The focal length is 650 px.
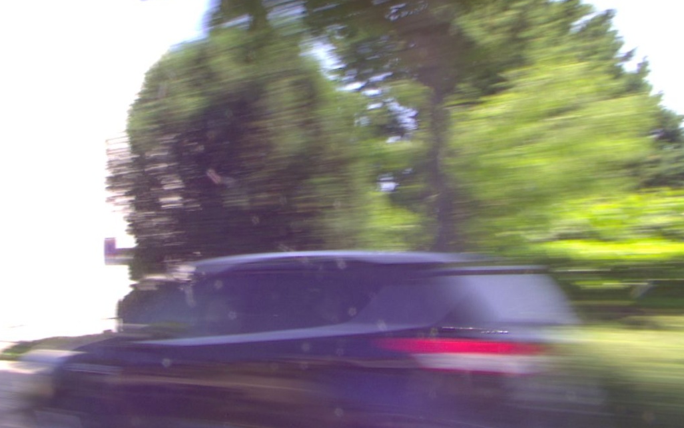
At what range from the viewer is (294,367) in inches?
155

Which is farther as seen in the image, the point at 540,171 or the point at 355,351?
the point at 540,171

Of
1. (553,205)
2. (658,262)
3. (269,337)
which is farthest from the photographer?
(553,205)

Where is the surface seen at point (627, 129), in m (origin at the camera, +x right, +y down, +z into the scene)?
(3.90, -1.10, 9.60)

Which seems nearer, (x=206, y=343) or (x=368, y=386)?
(x=368, y=386)

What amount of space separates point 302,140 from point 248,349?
805 cm

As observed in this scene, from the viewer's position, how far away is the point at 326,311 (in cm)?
393

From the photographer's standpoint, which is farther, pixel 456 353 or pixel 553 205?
pixel 553 205

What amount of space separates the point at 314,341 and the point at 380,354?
458 millimetres

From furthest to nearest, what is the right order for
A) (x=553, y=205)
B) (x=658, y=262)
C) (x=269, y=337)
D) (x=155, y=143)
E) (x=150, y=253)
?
(x=150, y=253) → (x=155, y=143) → (x=553, y=205) → (x=658, y=262) → (x=269, y=337)

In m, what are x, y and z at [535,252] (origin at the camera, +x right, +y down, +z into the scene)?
(2.80, 0.56, 9.83)

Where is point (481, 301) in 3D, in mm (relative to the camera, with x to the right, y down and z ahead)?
(760, 467, 3640)

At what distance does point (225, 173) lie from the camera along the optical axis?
38.5ft

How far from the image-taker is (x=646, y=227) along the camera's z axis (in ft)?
45.0

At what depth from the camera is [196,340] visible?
5.01m

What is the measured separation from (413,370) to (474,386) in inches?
13.1

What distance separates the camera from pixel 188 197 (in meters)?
11.9

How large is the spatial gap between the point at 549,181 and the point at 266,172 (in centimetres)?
490

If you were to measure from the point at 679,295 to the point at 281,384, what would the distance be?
24.6ft

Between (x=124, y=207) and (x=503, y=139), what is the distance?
7.31 metres

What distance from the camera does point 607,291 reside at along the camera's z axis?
931 centimetres

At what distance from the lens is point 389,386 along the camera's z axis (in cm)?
363

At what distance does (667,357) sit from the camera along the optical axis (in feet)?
18.6
